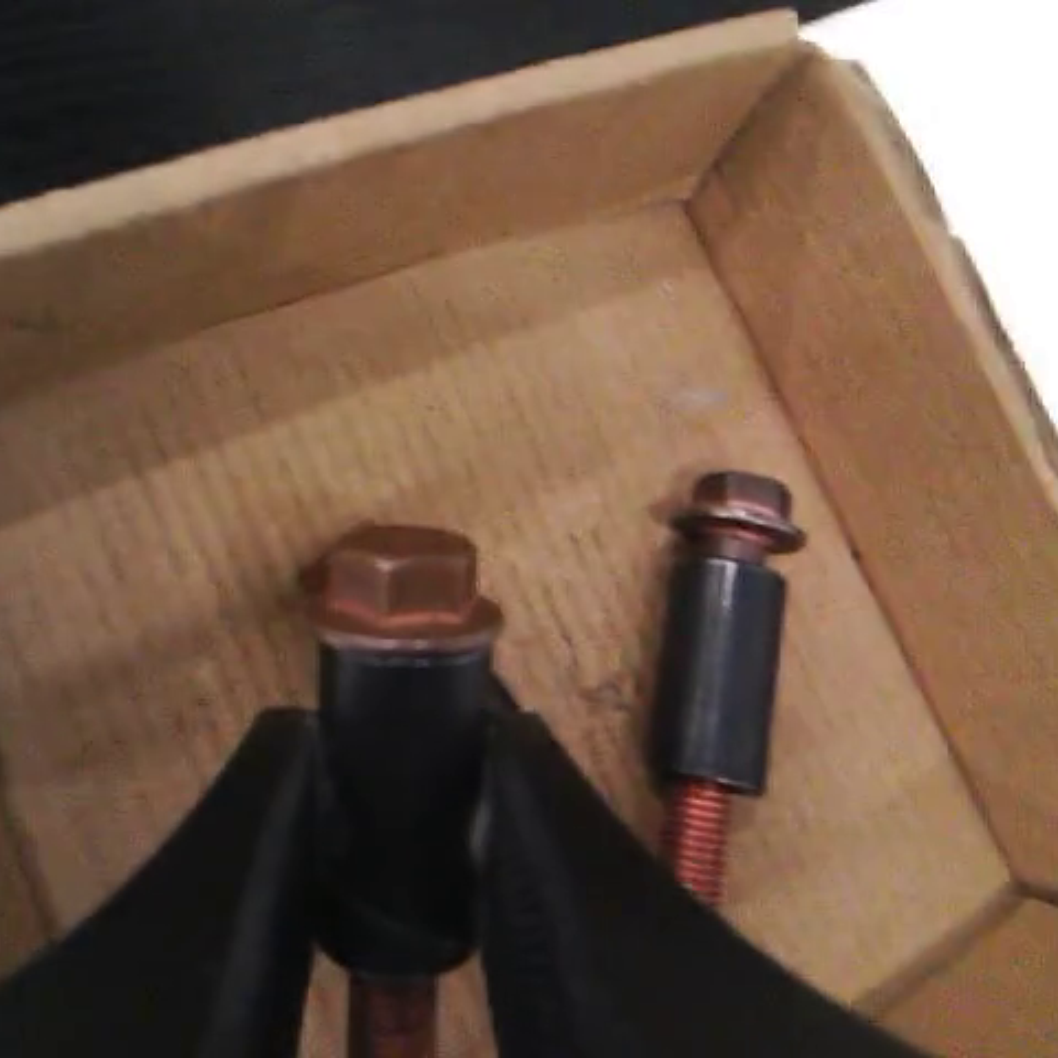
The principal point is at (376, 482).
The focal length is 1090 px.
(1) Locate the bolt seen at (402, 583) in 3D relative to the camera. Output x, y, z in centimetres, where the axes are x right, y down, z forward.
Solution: (0.2, 1.0, 10.5)
